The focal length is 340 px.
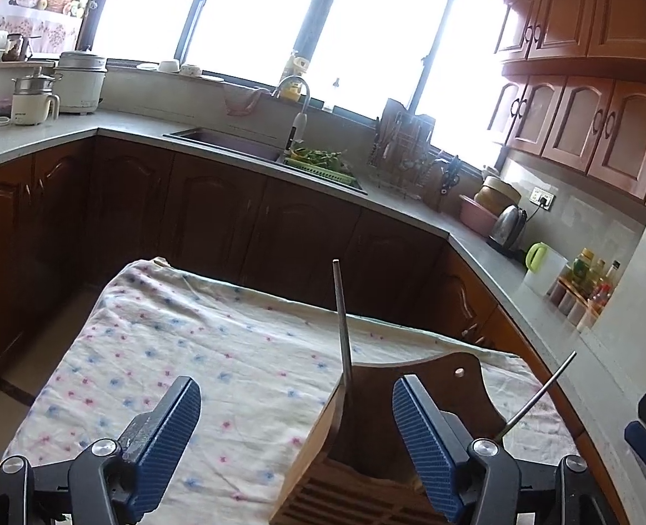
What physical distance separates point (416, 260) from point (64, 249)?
1395 millimetres

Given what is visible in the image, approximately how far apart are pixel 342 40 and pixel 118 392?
6.279 feet

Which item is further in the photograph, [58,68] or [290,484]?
[58,68]

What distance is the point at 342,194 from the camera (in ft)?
3.941

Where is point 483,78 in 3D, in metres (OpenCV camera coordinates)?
(0.973, -1.111, 1.674)

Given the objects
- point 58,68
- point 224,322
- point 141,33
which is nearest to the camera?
point 224,322

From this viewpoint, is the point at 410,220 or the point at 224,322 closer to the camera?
the point at 224,322

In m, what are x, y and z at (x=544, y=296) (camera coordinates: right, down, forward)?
(0.803, 0.105, 1.046)

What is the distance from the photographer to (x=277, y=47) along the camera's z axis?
1.603 meters

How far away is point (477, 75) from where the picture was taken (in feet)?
5.480

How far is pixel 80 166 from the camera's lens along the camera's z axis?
101.1 cm

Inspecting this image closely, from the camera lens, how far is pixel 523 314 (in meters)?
0.764

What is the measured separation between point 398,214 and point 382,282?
28.2cm

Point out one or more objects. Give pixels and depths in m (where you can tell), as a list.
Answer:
- wooden utensil holder (382, 460): 0.226 m
- flowered tablecloth (210, 349): 0.376 m
- kettle (510, 224): 1.336 m
- sink (227, 141)

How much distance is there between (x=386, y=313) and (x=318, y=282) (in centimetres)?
32.1

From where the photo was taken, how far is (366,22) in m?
1.555

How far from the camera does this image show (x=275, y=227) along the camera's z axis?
124.7cm

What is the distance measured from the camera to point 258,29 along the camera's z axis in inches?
61.13
